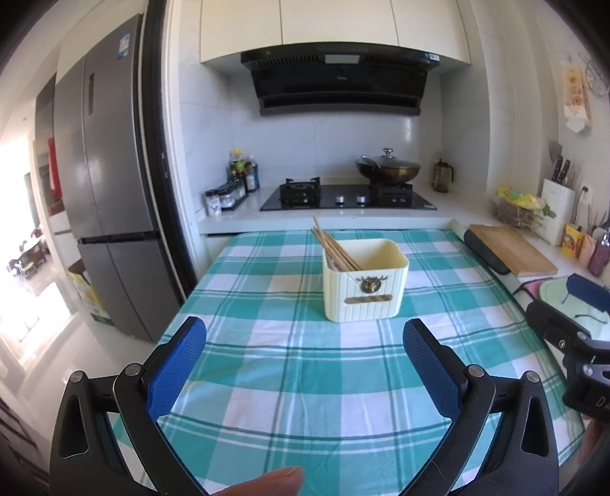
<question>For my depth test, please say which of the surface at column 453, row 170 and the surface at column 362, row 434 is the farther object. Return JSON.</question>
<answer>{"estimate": "surface at column 453, row 170"}</answer>
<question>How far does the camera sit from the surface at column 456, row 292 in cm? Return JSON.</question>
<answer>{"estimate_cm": 50.4}</answer>
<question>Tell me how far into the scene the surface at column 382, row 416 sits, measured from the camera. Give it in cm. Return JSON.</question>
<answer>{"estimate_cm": 27.6}</answer>
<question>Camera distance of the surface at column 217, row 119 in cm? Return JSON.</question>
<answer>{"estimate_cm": 100.5}</answer>
